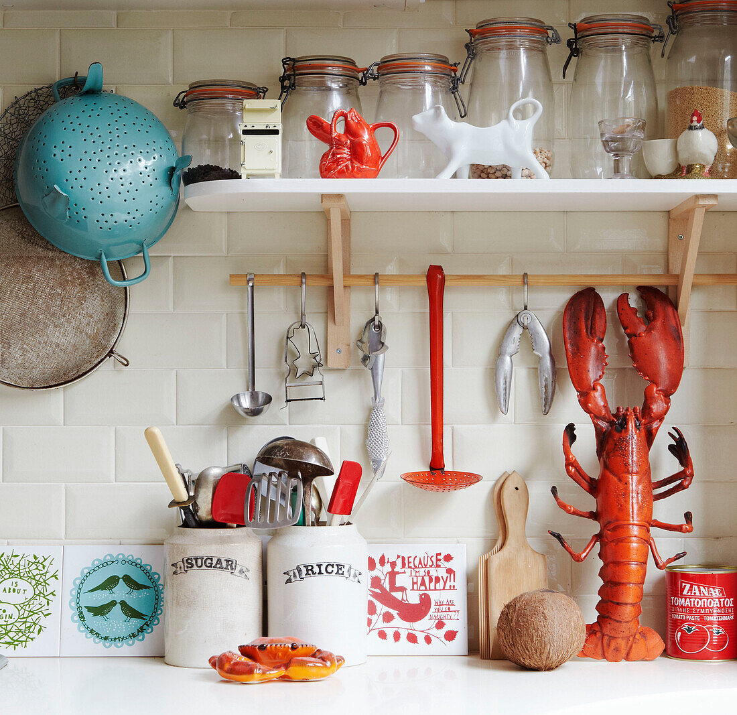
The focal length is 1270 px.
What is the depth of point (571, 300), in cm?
178.0
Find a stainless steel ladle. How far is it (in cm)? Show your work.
Location: (251, 393)
Edge pixels: (250, 273), (251, 415)
Size in pixels = √((251 - 250)² + (415 - 273)²) = 142 px
Physical size ≈ 20.0 cm
Distance = focal length × physical size / size in pixels = 1270 × 20.0 / 142 = 178.9 cm
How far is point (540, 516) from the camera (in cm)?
178.7
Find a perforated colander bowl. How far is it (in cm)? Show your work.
Location: (100, 176)
Edge pixels: (68, 79), (132, 282)
Size in pixels = √((132 - 68)² + (282 - 79)²) = 213 px
Physical size ≈ 28.3 cm
Distance = focal length × physical size / size in pixels = 1270 × 28.3 / 213 = 168.7 cm
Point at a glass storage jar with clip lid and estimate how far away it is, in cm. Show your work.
Location: (610, 86)
Edge pixels: (595, 177), (620, 15)
Size in pixels = √((620 - 595)² + (177 - 15)²) = 164 px
Physical size ≈ 22.0 cm
Distance = focal length × physical size / size in pixels = 1270 × 22.0 / 164 = 170.4 cm
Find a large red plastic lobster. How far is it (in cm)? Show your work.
Location: (623, 463)
Edge pixels: (623, 657), (626, 295)
Size in pixels = √((626 - 623)² + (657 - 295)²) = 362 px
Physical size ≈ 49.2 cm
Distance = focal length × physical size / size in pixels = 1270 × 49.2 / 362 = 172.6 cm
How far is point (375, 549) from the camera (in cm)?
176.9
